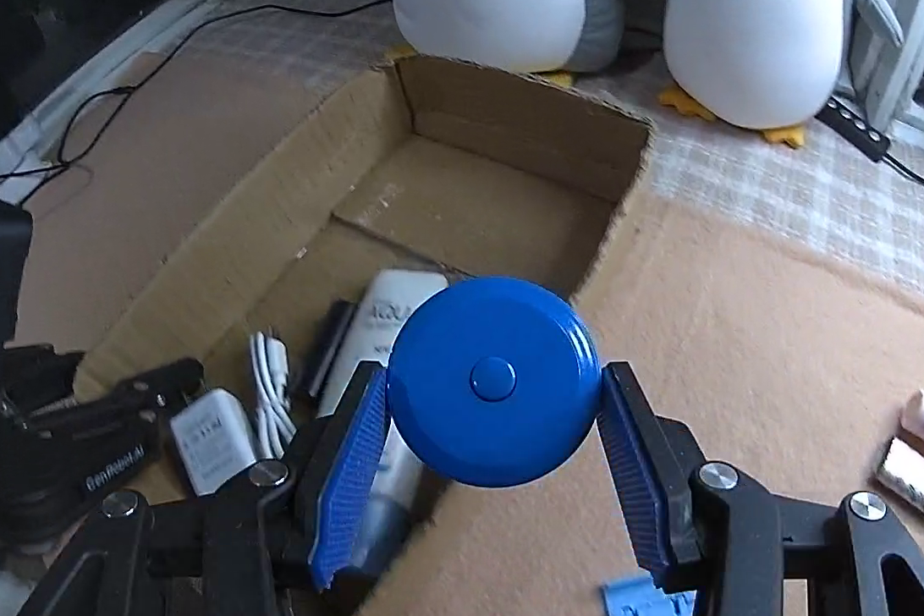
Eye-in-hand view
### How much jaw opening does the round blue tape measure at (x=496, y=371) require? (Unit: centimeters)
4.8 centimeters.

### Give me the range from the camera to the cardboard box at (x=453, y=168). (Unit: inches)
12.0 inches.

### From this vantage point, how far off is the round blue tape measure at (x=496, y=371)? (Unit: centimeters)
11.3 centimeters.

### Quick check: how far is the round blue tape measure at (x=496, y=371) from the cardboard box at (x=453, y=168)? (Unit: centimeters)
20.7 centimeters.

